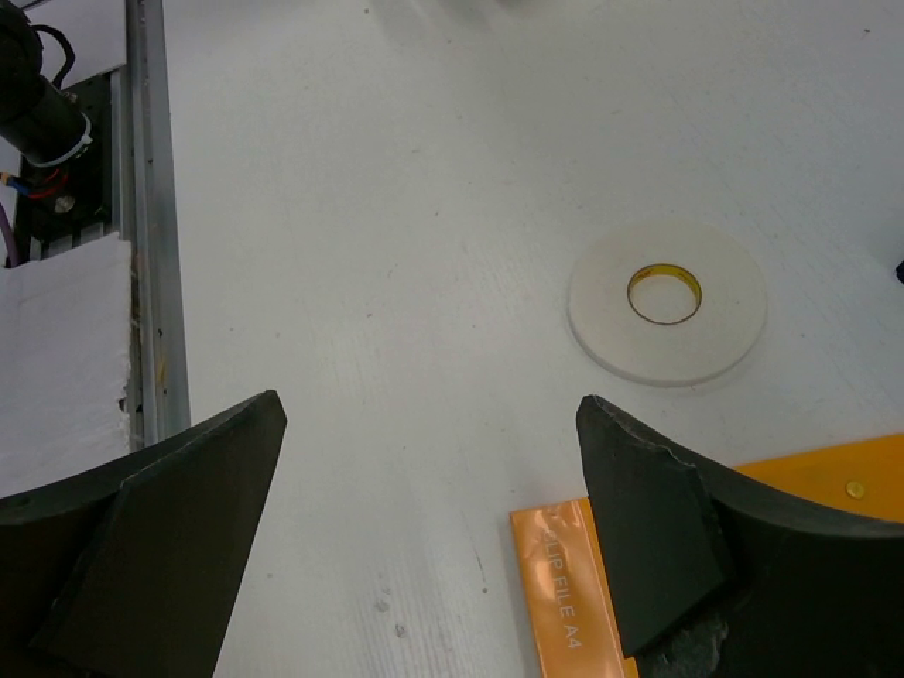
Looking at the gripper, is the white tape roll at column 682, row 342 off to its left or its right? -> right
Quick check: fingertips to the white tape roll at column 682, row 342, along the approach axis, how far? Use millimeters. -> 116
